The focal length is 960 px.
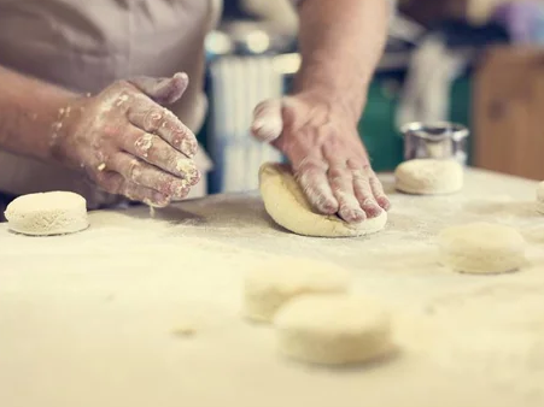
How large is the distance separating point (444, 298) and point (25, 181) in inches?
31.8

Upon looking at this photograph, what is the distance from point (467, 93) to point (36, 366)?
2764mm

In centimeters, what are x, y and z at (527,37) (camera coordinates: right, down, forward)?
(100, -65, 370)

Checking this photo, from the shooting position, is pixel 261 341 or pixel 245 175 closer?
pixel 261 341

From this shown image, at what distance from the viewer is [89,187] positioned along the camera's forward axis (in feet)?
5.00

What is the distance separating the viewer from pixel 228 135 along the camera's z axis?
2.80 metres

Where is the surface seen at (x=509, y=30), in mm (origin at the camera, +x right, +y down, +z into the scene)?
(889, -648, 3549)

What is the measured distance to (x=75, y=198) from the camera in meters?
1.25

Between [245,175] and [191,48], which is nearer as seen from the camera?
[191,48]

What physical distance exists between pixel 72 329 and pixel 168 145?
39 cm

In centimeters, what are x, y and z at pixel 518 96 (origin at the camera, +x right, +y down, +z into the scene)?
(88, -38, 341)

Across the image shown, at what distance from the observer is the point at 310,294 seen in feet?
2.97

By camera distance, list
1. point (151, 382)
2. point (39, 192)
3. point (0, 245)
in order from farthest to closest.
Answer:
point (39, 192), point (0, 245), point (151, 382)

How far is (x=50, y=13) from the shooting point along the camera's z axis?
1463 mm

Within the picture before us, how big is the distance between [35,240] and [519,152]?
259 cm

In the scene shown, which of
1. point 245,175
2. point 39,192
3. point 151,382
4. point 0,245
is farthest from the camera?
point 245,175

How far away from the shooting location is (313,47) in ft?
5.20

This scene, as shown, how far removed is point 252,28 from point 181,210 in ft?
6.28

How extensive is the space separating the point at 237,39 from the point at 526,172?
1278mm

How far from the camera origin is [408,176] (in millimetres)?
1419

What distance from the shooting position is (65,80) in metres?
1.50

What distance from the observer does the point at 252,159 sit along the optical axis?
9.33 feet

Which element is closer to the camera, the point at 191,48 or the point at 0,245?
the point at 0,245
